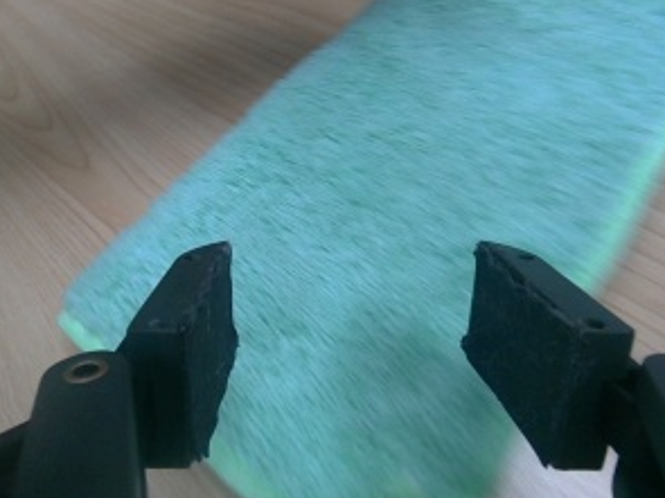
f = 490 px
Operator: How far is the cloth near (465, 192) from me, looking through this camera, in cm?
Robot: 16.9cm.
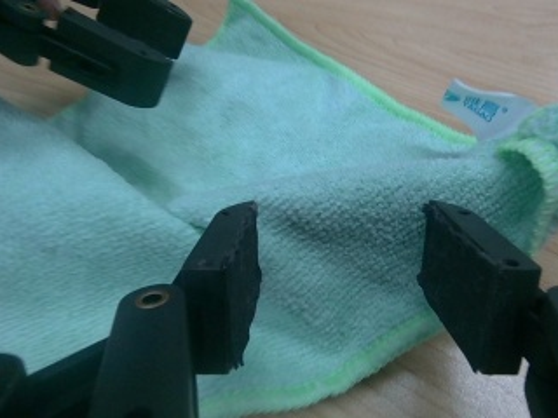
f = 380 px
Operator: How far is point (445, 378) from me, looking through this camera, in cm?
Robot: 11.1cm.
